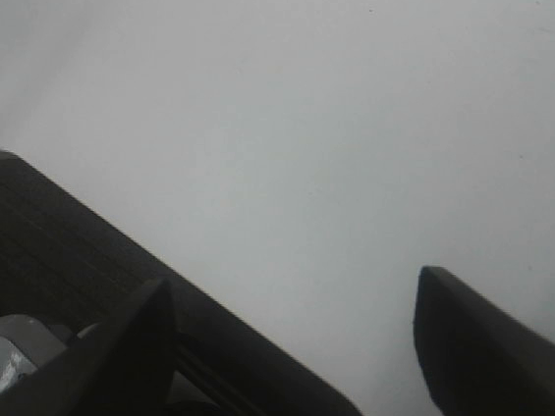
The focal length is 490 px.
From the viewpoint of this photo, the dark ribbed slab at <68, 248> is 321 mm away.
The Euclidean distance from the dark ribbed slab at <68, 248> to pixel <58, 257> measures 8 mm.
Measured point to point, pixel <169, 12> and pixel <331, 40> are 138 mm apart.
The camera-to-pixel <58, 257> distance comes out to 319 mm.
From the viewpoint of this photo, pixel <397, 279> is 277 mm away.
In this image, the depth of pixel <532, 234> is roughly 267 mm.
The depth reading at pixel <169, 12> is 384 mm.
